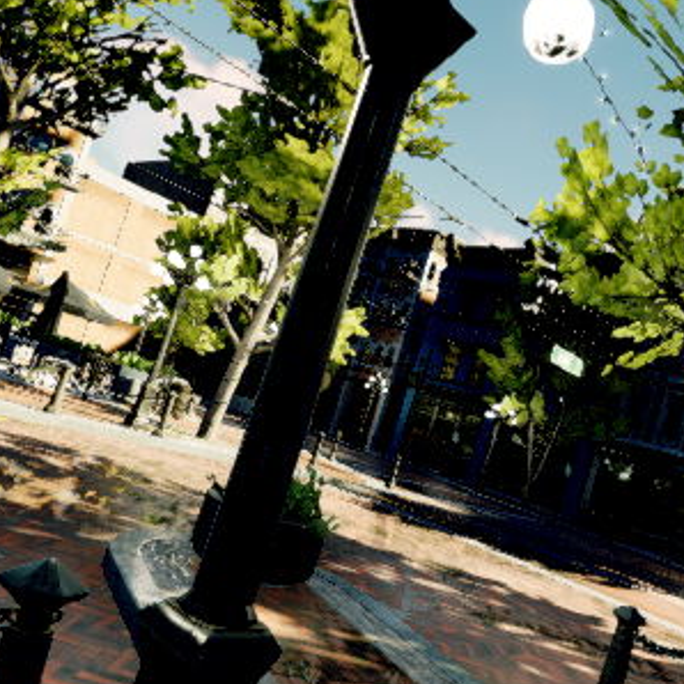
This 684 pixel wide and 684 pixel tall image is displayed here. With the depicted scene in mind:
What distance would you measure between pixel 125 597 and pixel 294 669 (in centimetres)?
122

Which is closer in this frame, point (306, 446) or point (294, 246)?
point (294, 246)

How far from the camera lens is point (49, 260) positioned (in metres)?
33.0

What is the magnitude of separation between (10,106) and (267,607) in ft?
34.9

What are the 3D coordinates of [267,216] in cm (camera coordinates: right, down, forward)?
(-144, -251, 1531)

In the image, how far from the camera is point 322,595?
19.4 ft

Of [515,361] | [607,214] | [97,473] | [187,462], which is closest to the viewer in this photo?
[607,214]

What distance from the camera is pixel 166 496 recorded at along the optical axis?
355 inches

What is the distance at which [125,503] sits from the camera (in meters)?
7.95

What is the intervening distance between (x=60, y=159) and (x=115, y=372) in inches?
742

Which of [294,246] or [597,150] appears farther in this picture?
[294,246]

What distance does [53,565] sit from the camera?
1934 millimetres

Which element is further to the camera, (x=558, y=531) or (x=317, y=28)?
(x=558, y=531)

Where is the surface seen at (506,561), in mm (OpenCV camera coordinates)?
(2821, 3740, 12115)

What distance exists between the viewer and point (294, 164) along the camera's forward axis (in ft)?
46.2

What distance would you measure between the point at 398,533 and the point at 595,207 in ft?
25.8

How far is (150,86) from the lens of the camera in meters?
13.4

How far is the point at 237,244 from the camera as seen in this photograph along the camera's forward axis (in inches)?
633

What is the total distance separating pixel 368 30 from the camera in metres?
2.04

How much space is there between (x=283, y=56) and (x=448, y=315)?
833 inches

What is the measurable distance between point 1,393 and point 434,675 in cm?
1110

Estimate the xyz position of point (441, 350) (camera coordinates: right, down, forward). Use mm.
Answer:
(5051, 470, 35810)

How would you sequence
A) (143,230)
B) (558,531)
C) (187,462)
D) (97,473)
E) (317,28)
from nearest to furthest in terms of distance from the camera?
(97,473) < (187,462) < (317,28) < (558,531) < (143,230)
